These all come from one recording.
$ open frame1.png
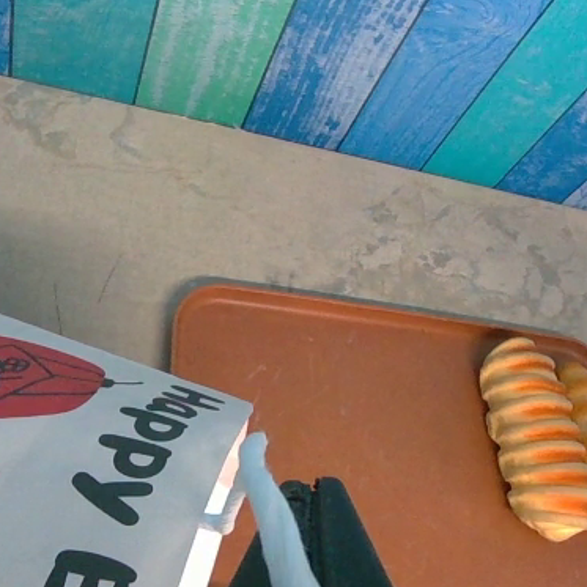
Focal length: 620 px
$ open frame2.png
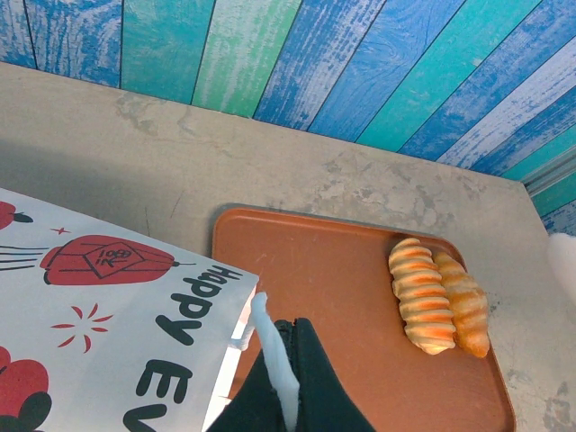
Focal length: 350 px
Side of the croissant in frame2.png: right.
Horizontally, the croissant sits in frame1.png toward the right.
